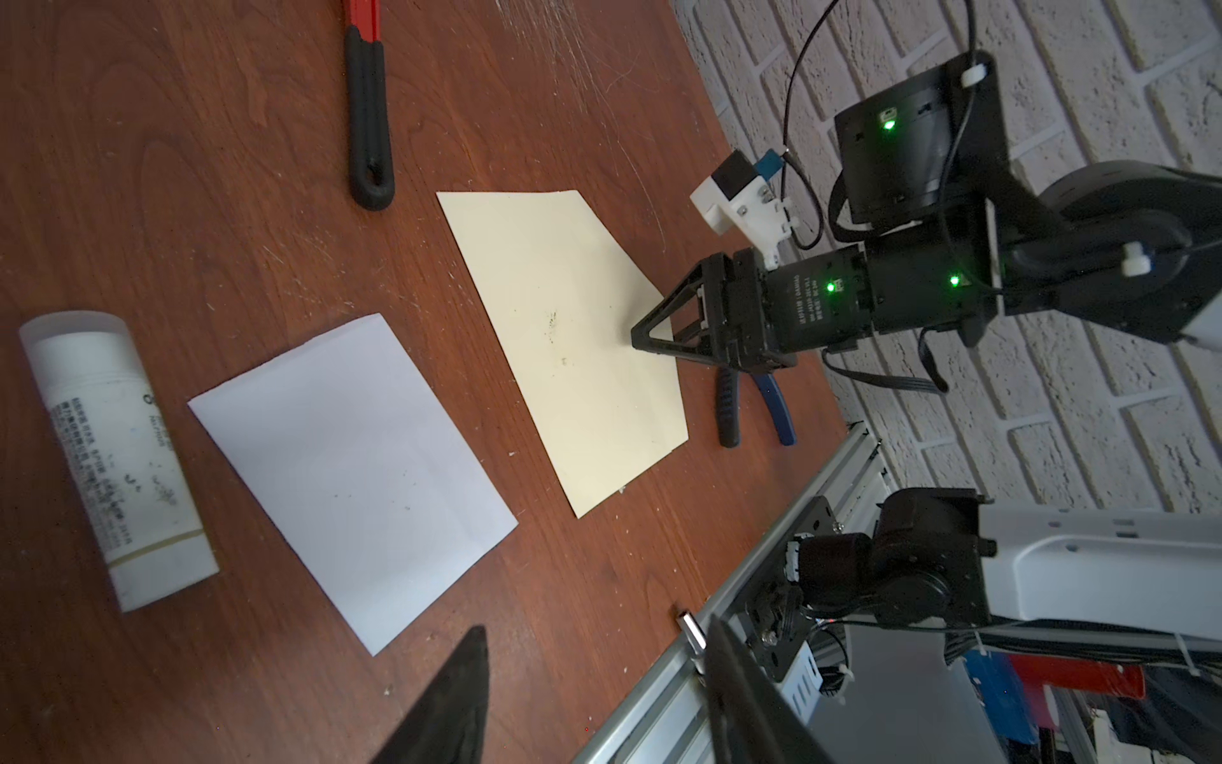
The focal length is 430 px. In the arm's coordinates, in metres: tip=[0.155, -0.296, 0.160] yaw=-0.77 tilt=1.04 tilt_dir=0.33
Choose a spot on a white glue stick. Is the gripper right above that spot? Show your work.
White glue stick: pixel (108, 423)
Going straight down, the gripper lands at: (401, 622)
Offset right in the picture ≈ -0.113 m
Offset up in the picture ≈ 0.062 m
Picture right, in the arm's axes = (cos(yaw), sin(yaw)) = (cos(-0.77), sin(-0.77)) = (0.718, -0.696)
Picture up, in the arm's axes = (-sin(yaw), cos(yaw)) = (0.696, 0.718)
Move = offset right · picture right + offset up · picture up = -0.113 · (0.718, -0.696) + 0.062 · (0.696, 0.718) = (-0.038, 0.123) m
New position = tip + move = (0.155, -0.296) + (-0.038, 0.123) = (0.117, -0.173) m
Length of the move = √((-0.038)² + 0.123²) = 0.129 m
Lined up (within 0.02 m)? 0.129 ≥ 0.02, so no
